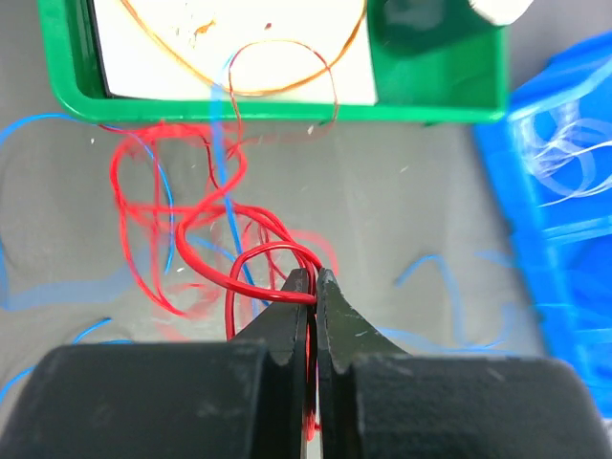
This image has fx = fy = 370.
In this image, which is closer: the spot at pixel (547, 65) or the spot at pixel (321, 144)?
the spot at pixel (321, 144)
is the camera less than 20 cm away from the spot at pixel (43, 330)
nope
More than 50 cm between the camera and the spot at pixel (30, 249)?
nope
how far away is the spot at pixel (53, 196) from the camera in this shot
Roughly is fine.
24 cm
If I'm looking through this camera, how far away is the spot at pixel (111, 333)? Roughly is fine.
26 cm
Let me know the depth of the spot at pixel (535, 61). Roughly is fine.
48 cm
how far between the spot at pixel (53, 196) and the spot at pixel (321, 144)
Roughly is fine.
21 cm
